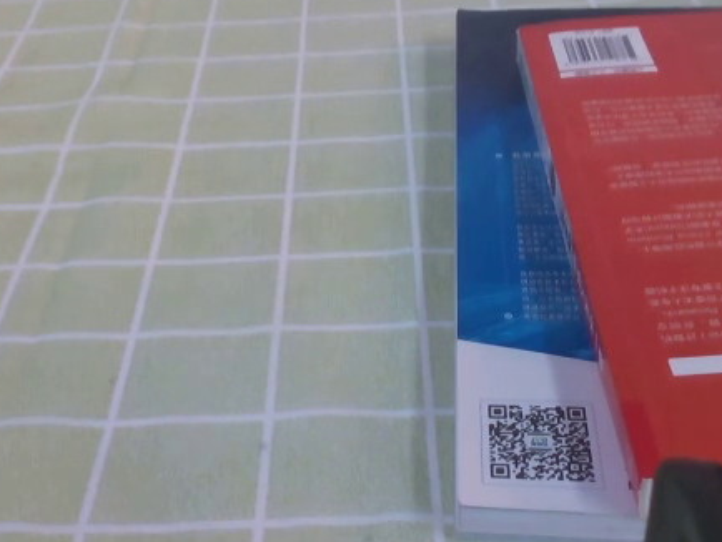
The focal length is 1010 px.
For this image, is the camera closer to point (461, 537) or not, when compared with point (578, 268)? Answer in JSON.
=> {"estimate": true}
For this image, is the camera closer to point (92, 152) or not, when compared with point (355, 321)? Answer in JSON.
=> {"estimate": false}
For this image, is the camera closer to the red paperback book at (716, 208) or not, when compared with point (172, 223)? Answer in JSON.
=> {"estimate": true}
What depth does the camera see point (546, 228) at? In m, please. Answer in JSON.
=> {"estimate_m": 0.337}
